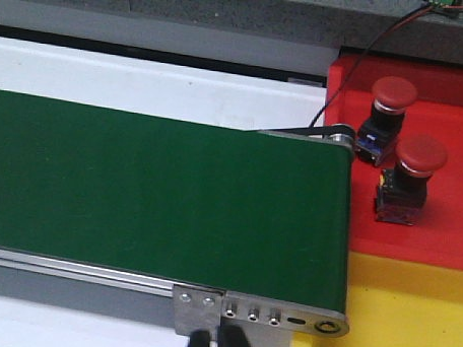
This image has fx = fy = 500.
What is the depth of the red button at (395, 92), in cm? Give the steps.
True size: about 3.6 cm
Edge pixels: (373, 92), (416, 92)
Size in pixels = 416 - 373 = 43 px
Depth = focal length * true size / size in pixels = 500 * 3.6 / 43 = 41.9 cm
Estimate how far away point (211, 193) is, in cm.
36.6
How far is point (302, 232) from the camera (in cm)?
34.7
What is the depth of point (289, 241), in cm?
34.2
